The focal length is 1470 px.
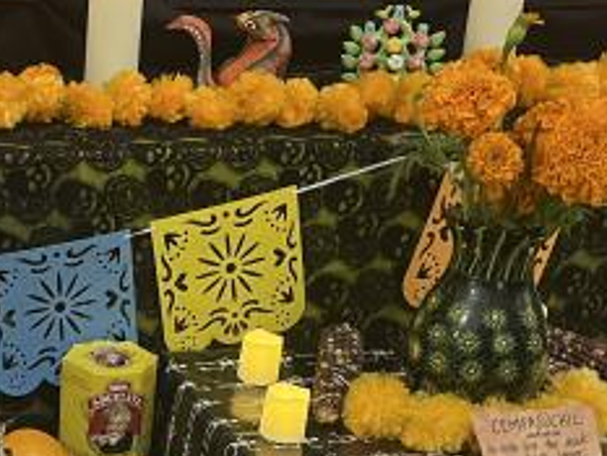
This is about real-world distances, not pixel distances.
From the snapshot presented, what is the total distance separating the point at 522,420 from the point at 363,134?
0.40 meters

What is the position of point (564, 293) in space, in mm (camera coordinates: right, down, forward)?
(329, 82, 1898)

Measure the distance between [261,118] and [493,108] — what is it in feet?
1.23

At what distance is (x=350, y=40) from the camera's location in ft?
6.29

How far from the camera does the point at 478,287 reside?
156cm

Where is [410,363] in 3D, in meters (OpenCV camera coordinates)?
(0.11, 0.15, 1.61)

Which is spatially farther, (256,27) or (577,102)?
(256,27)

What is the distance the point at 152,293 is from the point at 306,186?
0.22 metres

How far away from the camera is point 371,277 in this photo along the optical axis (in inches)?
70.6

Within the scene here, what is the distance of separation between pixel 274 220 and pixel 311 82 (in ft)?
0.70

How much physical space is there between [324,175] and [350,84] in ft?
0.41

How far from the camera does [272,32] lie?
1.75 m

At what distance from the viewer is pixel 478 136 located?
1434 mm

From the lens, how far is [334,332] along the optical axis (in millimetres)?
1638

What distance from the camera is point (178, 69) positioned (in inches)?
74.7

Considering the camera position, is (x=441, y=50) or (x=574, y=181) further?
(x=441, y=50)

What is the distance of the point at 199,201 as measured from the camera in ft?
5.44

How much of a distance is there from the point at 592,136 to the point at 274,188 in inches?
16.8

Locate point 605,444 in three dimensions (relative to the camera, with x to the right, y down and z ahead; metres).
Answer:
(0.32, 0.23, 1.59)

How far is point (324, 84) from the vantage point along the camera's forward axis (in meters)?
1.88
